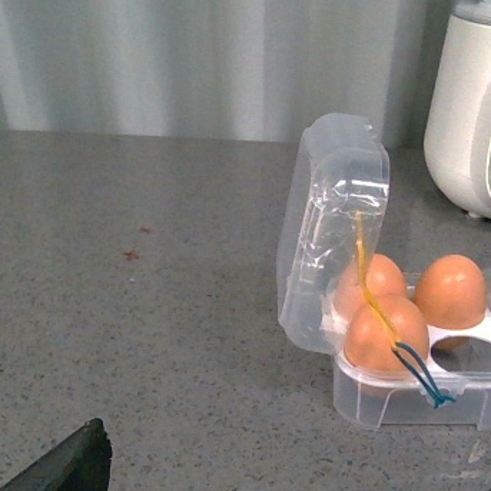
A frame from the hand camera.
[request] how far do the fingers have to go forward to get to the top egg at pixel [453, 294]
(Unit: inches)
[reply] about 7.8in
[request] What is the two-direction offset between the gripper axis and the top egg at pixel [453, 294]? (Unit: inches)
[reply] right: 3.1in; down: 2.9in
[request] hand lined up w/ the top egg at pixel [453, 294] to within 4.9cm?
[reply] no
